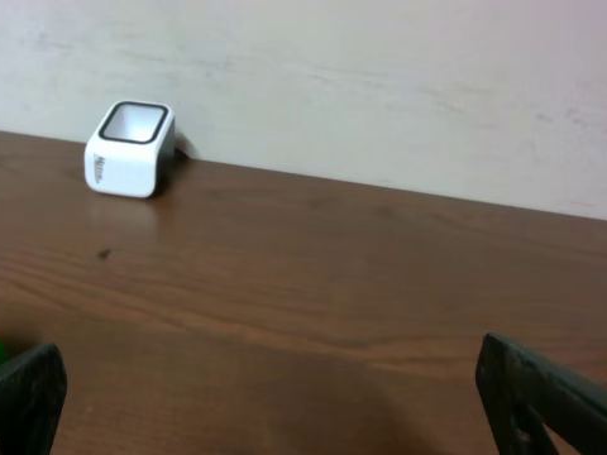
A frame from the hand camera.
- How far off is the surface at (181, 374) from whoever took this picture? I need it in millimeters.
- 281 mm
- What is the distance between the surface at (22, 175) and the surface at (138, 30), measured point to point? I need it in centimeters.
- 24.5 cm
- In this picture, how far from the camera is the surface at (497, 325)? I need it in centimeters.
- 38.3 cm
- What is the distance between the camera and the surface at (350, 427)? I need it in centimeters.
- 26.9 cm
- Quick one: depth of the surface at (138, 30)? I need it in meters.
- 0.529 m
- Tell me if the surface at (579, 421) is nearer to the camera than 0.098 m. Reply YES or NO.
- YES
